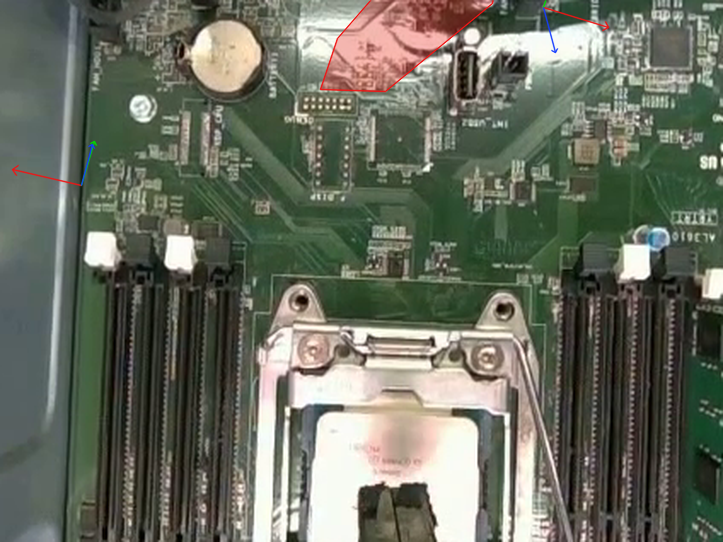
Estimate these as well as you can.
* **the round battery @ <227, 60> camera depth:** 18.0 centimeters
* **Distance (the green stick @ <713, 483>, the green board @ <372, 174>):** 11.5 centimeters
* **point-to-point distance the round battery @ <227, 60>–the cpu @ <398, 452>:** 11.4 centimeters
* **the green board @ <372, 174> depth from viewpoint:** 18.6 centimeters
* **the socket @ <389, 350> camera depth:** 18.1 centimeters
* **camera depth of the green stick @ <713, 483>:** 16.7 centimeters
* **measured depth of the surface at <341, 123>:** 18.6 centimeters
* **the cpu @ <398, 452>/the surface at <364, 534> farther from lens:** The cpu @ <398, 452>
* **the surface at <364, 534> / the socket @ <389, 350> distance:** 5.8 centimeters
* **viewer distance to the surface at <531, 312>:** 18.7 centimeters
